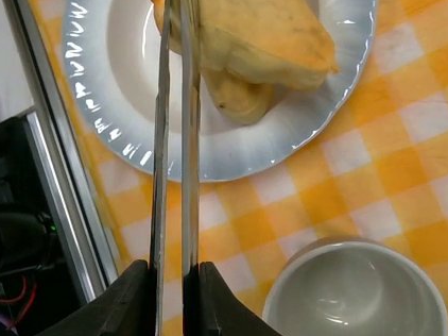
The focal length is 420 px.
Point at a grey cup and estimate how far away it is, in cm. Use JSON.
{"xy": [356, 296], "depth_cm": 25.7}
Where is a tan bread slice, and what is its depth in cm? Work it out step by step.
Location: (265, 17)
Opposite edges: (201, 26), (322, 26)
Size in pixels = 322 - 201 = 121 px
Real size ≈ 5.9 cm
Depth = focal length × real size / size in pixels = 420 × 5.9 / 121 = 20.5 cm
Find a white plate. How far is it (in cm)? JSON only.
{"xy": [106, 107], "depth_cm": 29.2}
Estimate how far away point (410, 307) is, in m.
0.21
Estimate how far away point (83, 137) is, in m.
0.31
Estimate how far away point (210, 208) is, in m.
0.30
